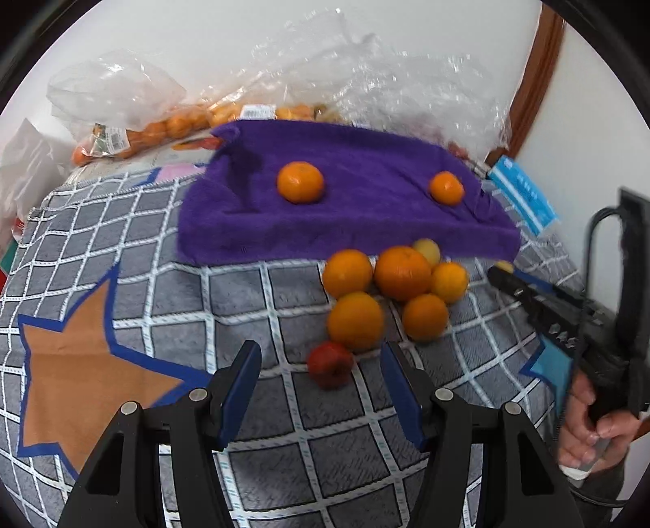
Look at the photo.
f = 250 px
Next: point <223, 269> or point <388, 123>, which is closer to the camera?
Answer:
Point <223, 269>.
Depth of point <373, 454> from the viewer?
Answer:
0.109 m.
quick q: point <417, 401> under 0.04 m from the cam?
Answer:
No.
